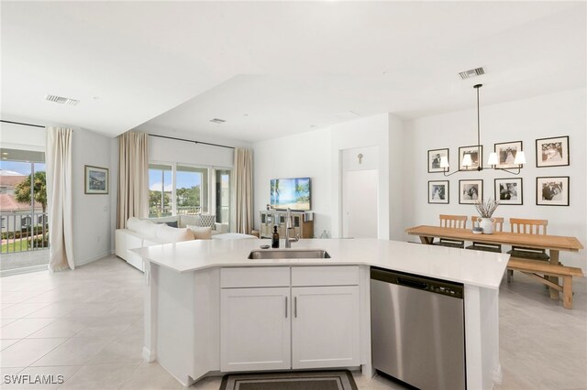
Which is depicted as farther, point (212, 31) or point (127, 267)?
point (127, 267)

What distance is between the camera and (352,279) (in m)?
1.89

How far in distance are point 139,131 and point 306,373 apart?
6.11m

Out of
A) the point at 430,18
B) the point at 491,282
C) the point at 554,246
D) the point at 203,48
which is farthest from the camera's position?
the point at 554,246

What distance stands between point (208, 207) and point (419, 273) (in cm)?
659

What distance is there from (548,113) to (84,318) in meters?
6.83

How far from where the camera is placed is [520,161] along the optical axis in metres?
3.48

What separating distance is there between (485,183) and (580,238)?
1443 mm

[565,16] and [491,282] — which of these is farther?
[565,16]

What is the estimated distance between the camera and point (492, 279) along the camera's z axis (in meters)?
1.47

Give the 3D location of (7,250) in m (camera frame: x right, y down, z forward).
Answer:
(-5.80, 1.13, 5.59)

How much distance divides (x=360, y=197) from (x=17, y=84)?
223 inches

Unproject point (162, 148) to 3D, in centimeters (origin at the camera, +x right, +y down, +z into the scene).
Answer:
(-308, -109, 648)

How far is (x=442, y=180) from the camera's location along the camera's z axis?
538 cm

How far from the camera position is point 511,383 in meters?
1.88

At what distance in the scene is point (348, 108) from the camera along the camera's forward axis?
4961 mm

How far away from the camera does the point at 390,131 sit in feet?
17.4

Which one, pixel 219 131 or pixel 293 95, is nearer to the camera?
pixel 293 95

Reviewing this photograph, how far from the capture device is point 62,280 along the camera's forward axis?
13.5ft

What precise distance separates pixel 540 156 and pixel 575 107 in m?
0.78

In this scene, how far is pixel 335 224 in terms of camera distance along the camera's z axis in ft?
20.3

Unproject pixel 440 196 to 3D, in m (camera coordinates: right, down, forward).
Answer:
(2.87, 0.03, 5.38)

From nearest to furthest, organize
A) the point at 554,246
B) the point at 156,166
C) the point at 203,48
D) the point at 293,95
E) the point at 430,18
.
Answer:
the point at 430,18, the point at 203,48, the point at 554,246, the point at 293,95, the point at 156,166
